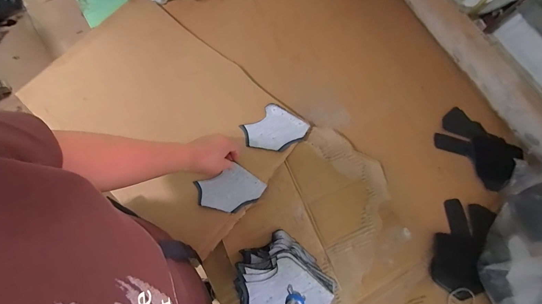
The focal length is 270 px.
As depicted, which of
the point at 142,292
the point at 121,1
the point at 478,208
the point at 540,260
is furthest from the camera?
the point at 121,1

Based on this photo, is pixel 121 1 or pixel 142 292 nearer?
pixel 142 292

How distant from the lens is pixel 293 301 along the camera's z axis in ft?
1.277

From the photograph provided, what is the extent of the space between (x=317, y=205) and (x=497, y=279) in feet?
1.129

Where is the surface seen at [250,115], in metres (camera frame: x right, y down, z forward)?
(-0.052, -0.093, 0.690)

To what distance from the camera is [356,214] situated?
56.4 cm

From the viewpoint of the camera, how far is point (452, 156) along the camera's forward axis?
60.8 cm

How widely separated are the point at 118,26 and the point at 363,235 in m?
0.730

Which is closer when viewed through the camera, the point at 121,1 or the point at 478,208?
the point at 478,208

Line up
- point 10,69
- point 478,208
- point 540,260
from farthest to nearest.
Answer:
point 10,69
point 478,208
point 540,260

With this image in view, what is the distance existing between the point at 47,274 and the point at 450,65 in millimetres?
835

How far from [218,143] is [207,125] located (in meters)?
0.204

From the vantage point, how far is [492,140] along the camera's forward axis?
0.633 meters

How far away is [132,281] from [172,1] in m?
0.691

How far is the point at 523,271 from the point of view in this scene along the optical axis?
481 millimetres

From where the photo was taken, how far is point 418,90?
2.170ft

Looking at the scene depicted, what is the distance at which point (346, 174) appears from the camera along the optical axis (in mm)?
575

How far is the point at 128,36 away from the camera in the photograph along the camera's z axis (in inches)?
25.08

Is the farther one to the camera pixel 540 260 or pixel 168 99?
pixel 168 99

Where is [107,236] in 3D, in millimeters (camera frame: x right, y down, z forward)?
(-132, 68, 220)

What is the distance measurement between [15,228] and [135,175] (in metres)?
0.255

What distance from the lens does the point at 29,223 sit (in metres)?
0.177

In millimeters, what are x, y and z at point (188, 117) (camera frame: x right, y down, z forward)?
(-206, -86, 677)
